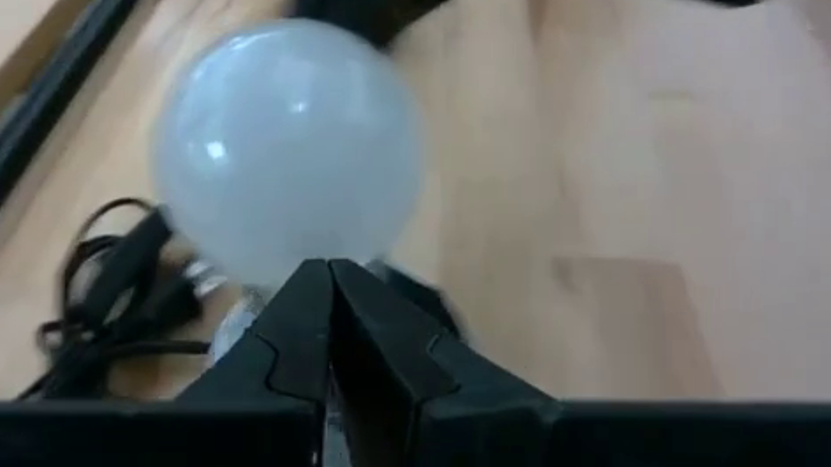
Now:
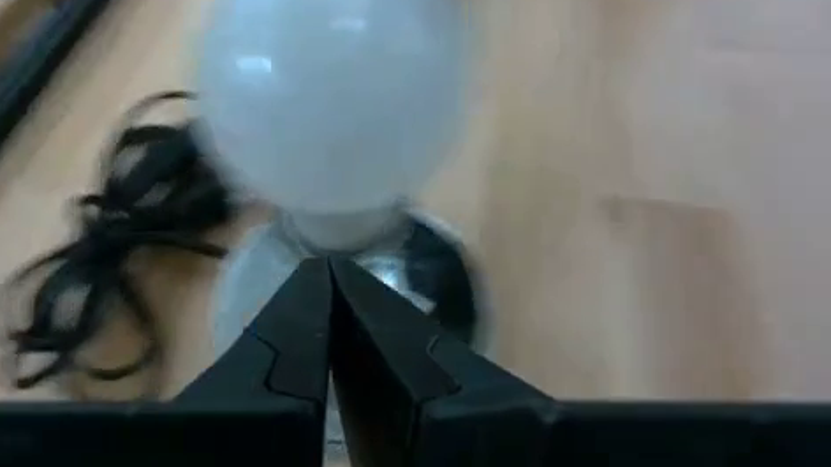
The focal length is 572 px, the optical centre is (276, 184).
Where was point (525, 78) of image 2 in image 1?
[470, 145]
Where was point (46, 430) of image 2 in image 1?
on the gripper
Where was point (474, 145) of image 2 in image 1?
[427, 216]
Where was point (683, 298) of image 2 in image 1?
[642, 354]
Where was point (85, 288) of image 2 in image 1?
hidden
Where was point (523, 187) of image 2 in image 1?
[478, 255]
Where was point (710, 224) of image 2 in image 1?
[659, 276]
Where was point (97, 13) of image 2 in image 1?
[57, 114]
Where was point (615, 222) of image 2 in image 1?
[569, 282]
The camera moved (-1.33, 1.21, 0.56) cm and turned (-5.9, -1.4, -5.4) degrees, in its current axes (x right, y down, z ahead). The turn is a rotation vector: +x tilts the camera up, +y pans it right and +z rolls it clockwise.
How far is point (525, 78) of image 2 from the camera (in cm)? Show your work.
In image 1: (470, 145)
Lens distortion: small
With the camera's turn undone = (470, 145) rotated by (5.9, 1.4, 5.4) degrees = (494, 104)
Shift in x = 494 − 525 = -31 px
Pixels from centre = 494 − 276 = 218 px
Depth = (focal length × move right − pixels from centre × move ahead) ÷ shift = (572 × (-1.33) − 218 × 0.56) ÷ (-31) = (-760.76 − 122.08) ÷ (-31) = -882.84 ÷ (-31) = 28.5 cm
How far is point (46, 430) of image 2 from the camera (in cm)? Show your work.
In image 1: it moves with the camera, so can't triangulate
Depth by eye ≈ 3.4 cm
